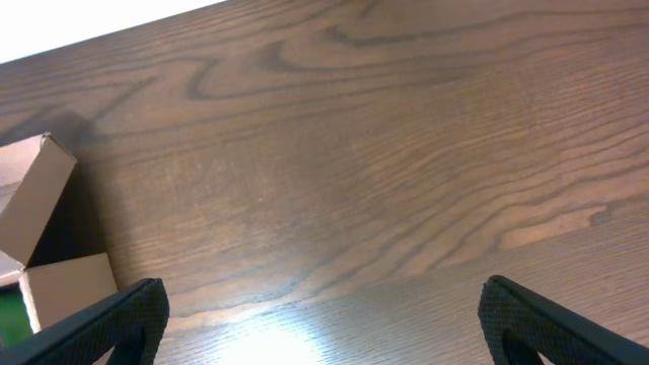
| the lid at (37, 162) L-R distance from jaws | Left: 10.6 inches. |
